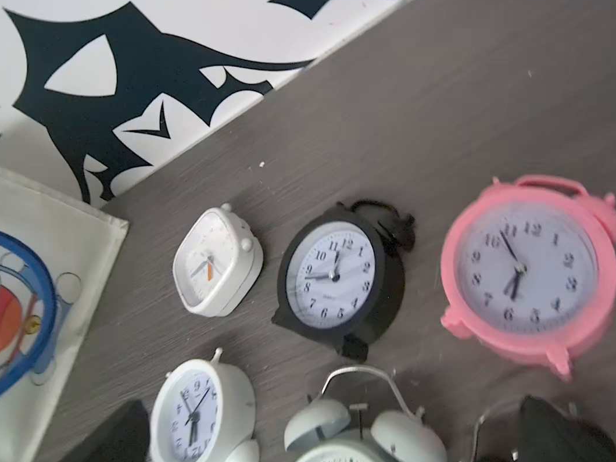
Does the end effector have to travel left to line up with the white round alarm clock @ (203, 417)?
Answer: yes
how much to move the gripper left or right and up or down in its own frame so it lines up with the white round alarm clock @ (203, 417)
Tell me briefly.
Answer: Move 5.0 inches to the left and 9.0 inches down.
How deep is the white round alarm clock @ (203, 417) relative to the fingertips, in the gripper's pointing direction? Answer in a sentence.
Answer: Measured along the approach axis, the fingertips are short of the white round alarm clock @ (203, 417) by 6.3 inches.
